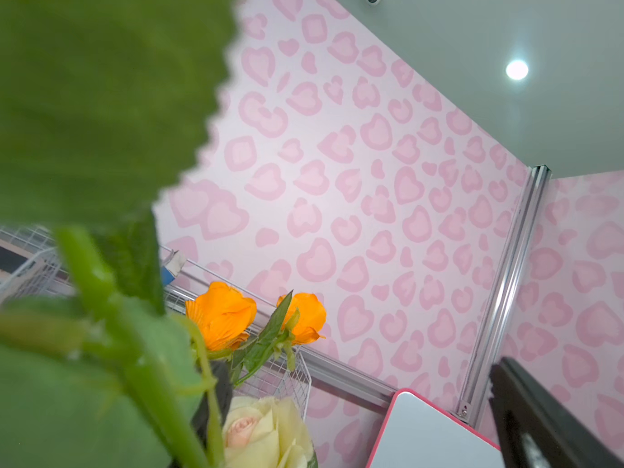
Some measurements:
To grab the orange tulip bud at 221,311, do I steer left or right? Use a full sentence. -> To reach the orange tulip bud at 221,311, the hand has to go left.
How much up or down, in tool terms, separates the jaws' aim from the cream rose? Use a full sentence. -> Seen from the wrist camera, the cream rose sits off the gripper axis vertically, at 14.2 cm down.
What's the sideways correction so the jaws line up with the cream rose? Use a full sentence. -> The lateral shift required before the jaws line up with the cream rose is 6.3 cm to the left.
Work out how far the orange tulip bud at 221,311 is from the camera's viewpoint. Use a full sentence. -> Looking through the camera, the orange tulip bud at 221,311 is about 29.0 cm away.
